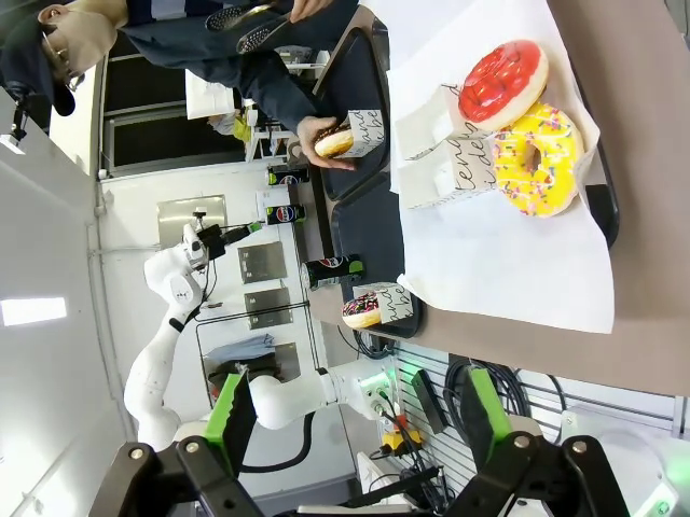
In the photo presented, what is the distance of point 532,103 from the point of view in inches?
10.04

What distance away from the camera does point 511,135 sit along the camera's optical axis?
290 mm

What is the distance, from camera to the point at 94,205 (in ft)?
8.598

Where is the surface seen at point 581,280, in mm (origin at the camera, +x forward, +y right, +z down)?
(267, 184, 11)

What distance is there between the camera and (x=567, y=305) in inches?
11.10

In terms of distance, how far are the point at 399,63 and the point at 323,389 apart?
2.792ft

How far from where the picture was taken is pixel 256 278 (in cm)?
321.0

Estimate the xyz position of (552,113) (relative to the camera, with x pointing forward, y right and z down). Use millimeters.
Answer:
(249, 155, -114)

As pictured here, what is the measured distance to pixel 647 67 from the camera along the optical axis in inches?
7.52

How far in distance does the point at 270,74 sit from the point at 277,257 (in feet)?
8.426

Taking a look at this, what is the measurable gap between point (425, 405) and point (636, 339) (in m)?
0.698

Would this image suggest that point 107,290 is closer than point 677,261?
No

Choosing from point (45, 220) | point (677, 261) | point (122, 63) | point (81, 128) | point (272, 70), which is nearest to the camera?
point (677, 261)

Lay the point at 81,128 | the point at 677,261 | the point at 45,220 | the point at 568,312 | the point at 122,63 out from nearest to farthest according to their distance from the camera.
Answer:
the point at 677,261
the point at 568,312
the point at 45,220
the point at 81,128
the point at 122,63

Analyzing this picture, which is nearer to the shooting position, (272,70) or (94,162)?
(272,70)

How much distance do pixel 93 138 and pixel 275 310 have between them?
87.95 inches

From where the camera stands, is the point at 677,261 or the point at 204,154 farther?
the point at 204,154

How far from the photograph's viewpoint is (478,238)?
0.400m

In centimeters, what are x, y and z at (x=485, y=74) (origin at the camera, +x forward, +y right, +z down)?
(28.4, 11.7, -16.0)

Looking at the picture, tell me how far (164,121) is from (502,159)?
3618 millimetres

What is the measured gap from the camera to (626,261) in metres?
0.247

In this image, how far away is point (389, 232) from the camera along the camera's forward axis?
2.062ft

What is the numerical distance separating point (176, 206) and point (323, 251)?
2.444 m
